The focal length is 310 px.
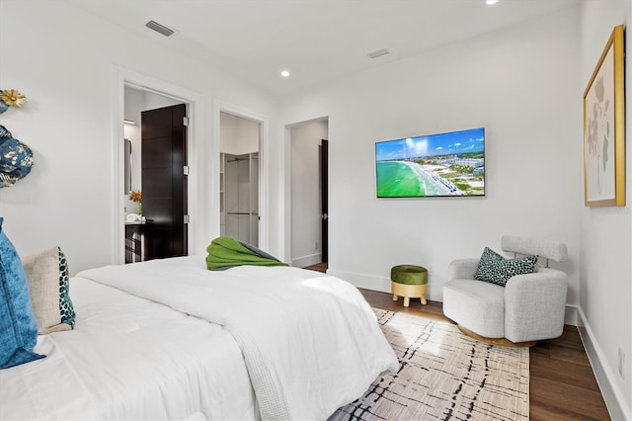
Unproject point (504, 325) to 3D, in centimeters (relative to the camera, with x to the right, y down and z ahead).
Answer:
(144, 88, 240)

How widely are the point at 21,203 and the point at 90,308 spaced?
5.60ft

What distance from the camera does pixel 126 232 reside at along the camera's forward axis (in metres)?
4.43

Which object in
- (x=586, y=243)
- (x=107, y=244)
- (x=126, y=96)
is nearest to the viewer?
(x=586, y=243)

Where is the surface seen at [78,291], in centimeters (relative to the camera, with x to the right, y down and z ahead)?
(-131, 44, 174)

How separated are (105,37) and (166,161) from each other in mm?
1416

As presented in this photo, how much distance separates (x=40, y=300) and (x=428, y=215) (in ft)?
11.1

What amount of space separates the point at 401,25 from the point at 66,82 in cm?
309

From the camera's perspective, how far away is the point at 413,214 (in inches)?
148

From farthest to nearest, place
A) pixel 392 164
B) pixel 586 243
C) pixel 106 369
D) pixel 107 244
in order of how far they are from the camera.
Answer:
pixel 392 164 > pixel 107 244 > pixel 586 243 > pixel 106 369

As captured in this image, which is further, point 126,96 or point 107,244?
point 126,96

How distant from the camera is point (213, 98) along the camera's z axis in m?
3.97

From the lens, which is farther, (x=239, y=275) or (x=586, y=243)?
(x=586, y=243)

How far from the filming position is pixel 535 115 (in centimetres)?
302

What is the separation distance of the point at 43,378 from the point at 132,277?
3.31ft

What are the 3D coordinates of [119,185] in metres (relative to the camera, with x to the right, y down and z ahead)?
(-1.91, -0.25, 3.06)

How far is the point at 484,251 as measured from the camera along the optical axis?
301 centimetres

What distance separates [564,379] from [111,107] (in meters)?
4.21

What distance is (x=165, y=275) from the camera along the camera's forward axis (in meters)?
1.91

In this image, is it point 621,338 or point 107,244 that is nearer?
point 621,338

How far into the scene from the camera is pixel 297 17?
2924mm

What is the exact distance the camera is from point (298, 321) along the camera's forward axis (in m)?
1.39

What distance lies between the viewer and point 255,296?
1.46m
